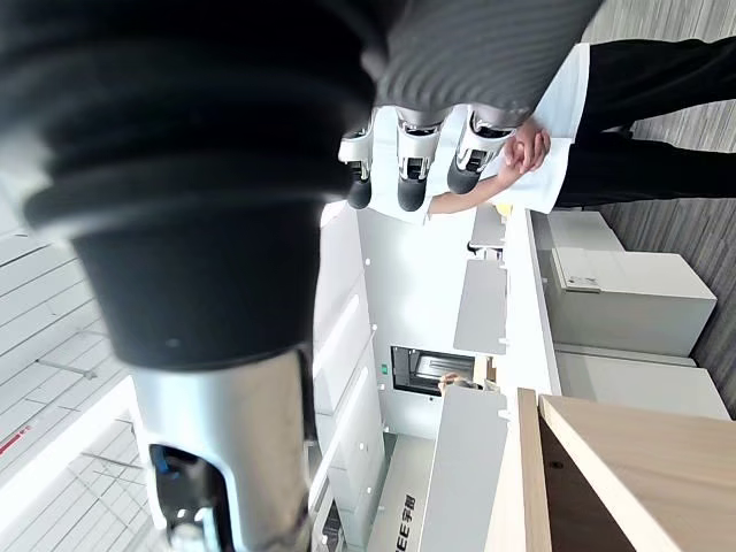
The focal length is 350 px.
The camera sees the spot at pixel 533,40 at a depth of 78 millimeters.
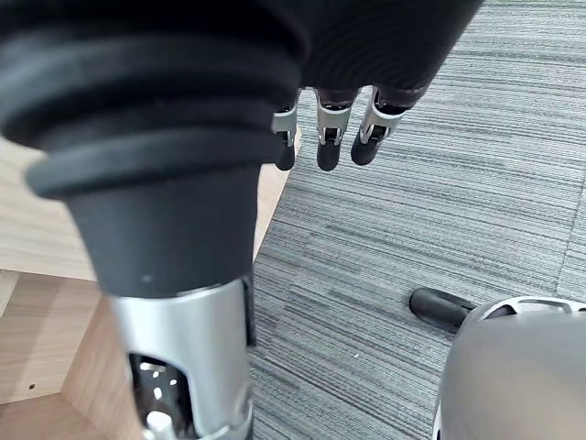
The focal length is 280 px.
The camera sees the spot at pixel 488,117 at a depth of 627 millimeters.
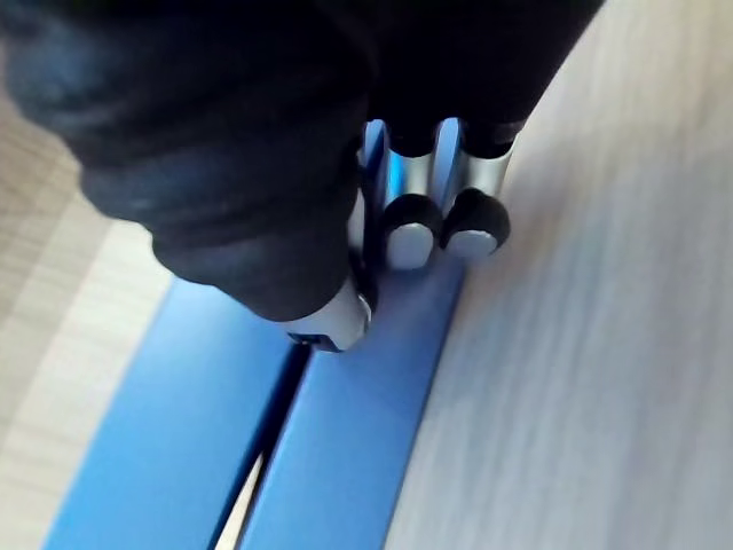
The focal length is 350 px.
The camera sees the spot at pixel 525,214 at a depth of 129 millimeters.
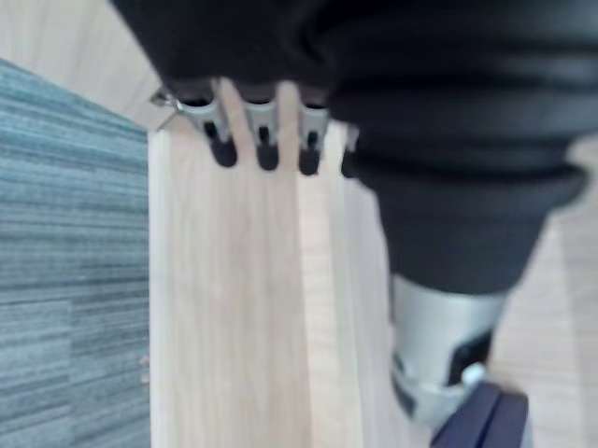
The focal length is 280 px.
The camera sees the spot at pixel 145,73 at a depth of 388 millimeters.
